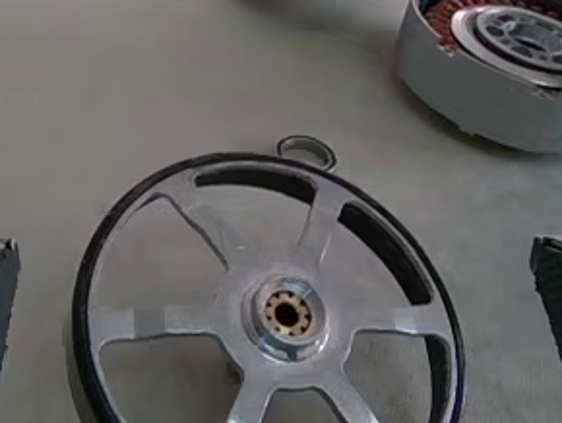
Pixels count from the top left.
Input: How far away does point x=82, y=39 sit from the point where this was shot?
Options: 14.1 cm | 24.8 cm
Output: 24.8 cm
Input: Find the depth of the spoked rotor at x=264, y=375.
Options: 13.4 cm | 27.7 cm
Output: 13.4 cm
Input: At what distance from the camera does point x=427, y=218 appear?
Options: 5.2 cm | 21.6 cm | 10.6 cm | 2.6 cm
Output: 21.6 cm
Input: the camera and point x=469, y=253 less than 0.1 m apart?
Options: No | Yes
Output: No
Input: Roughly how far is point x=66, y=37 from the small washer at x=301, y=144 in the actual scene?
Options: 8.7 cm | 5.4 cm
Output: 8.7 cm
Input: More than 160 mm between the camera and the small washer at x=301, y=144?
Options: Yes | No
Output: Yes
